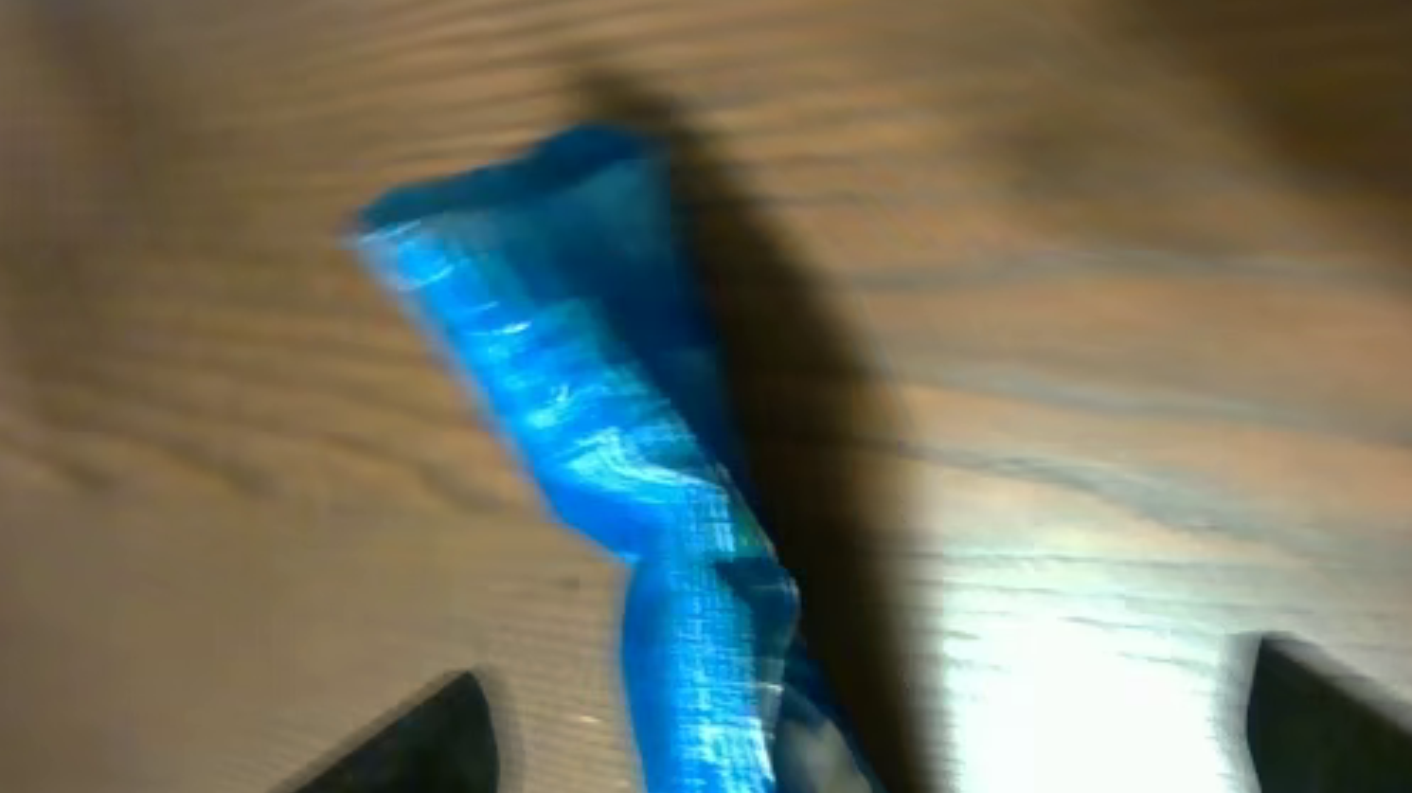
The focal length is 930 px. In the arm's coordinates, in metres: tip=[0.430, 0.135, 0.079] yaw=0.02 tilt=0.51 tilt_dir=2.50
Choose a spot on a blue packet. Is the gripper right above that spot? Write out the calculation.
Blue packet: pixel (527, 254)
Spot straight below the gripper: (1034, 526)
Error right in the picture ≈ -0.085 m
Error up in the picture ≈ 0.050 m
Picture right, in the arm's axes = (cos(yaw), sin(yaw)) = (cos(0.02), sin(0.02)) = (1.000, 0.020)
Picture up, in the arm's axes = (-sin(yaw), cos(yaw)) = (-0.020, 1.000)
Move = error right · picture right + error up · picture up = -0.085 · (1.000, 0.020) + 0.050 · (-0.020, 1.000) = (-0.086, 0.048) m
Goal = tip + move = (0.430, 0.135) + (-0.086, 0.048) = (0.344, 0.183) m
Length of the move = √((-0.086)² + 0.048²) = 0.098 m
Lined up (within 0.02 m)? 0.098 ≥ 0.02, so no
